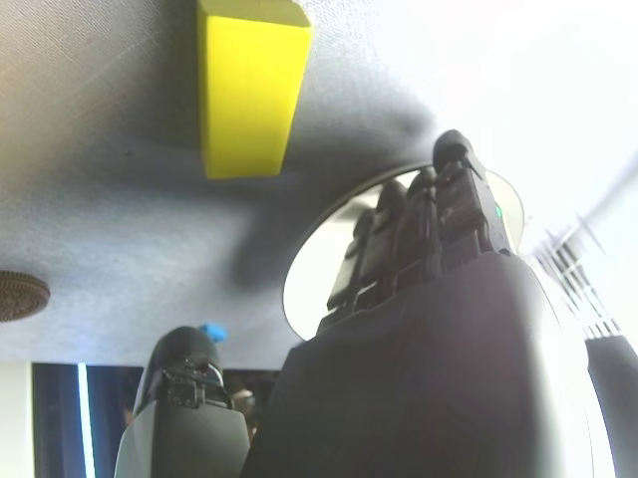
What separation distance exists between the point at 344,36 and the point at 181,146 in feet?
0.253

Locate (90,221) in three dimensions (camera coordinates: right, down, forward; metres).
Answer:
(-0.114, -0.015, 0.147)

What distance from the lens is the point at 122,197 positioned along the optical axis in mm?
143

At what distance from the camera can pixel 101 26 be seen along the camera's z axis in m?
0.094

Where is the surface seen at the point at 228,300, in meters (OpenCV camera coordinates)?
(-0.091, 0.037, 0.265)

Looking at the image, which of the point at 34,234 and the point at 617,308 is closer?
the point at 34,234

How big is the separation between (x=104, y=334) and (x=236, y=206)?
0.165 metres

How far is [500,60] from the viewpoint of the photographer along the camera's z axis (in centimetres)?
16.1

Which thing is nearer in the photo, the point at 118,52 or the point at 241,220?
the point at 118,52

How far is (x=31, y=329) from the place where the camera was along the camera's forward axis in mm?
203

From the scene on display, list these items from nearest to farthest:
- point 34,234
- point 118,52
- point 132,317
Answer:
point 118,52, point 34,234, point 132,317

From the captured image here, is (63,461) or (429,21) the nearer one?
(429,21)

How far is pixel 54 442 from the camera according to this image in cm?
41.9

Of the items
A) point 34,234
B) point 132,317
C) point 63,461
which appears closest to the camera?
point 34,234

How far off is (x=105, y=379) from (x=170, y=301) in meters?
0.431

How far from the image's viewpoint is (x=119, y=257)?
17.3cm

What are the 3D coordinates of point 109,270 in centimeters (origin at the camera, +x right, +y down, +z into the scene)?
(-12.7, 0.9, 17.8)

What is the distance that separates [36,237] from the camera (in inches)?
5.70

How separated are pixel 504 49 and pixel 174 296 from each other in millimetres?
244

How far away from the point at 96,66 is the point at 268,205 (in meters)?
0.093

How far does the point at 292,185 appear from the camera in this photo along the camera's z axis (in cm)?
17.5

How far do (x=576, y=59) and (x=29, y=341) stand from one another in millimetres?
379

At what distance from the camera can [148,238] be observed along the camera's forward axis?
0.551 feet
